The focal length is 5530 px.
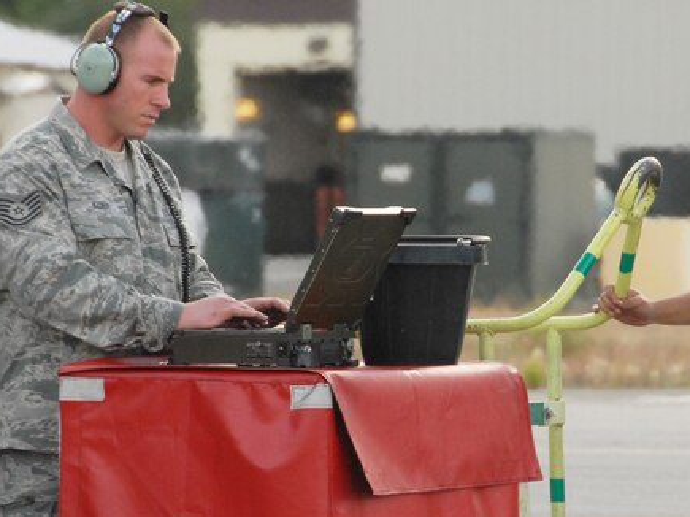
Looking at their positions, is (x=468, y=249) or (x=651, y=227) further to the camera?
(x=651, y=227)

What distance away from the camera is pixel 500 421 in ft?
44.1

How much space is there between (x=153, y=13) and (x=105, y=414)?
5.48ft

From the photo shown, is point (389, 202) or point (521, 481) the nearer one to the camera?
point (521, 481)

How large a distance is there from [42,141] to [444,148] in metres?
62.4

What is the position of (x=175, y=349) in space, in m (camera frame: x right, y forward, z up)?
(-0.39, 12.74, -0.21)

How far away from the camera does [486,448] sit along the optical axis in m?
13.2

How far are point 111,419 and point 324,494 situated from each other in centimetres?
67

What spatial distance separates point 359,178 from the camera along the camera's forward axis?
77915mm

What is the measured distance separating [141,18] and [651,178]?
1.82m

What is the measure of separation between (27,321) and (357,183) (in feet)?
211

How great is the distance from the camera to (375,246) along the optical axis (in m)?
12.6

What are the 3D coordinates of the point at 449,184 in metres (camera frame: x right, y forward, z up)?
(1.43, 75.70, 1.01)

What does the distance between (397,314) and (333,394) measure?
4.04ft

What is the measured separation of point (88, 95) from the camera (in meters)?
13.7

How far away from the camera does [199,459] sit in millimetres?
12216

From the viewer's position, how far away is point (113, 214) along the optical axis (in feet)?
44.9

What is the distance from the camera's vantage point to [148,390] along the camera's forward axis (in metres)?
12.3

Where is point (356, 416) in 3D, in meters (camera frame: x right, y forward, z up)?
(0.02, 12.12, -0.35)

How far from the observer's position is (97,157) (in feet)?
44.8

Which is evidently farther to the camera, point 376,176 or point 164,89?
point 376,176

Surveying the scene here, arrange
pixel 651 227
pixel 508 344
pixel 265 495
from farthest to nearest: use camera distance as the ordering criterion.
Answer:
pixel 651 227, pixel 508 344, pixel 265 495

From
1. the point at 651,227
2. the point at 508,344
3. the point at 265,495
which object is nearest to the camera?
the point at 265,495
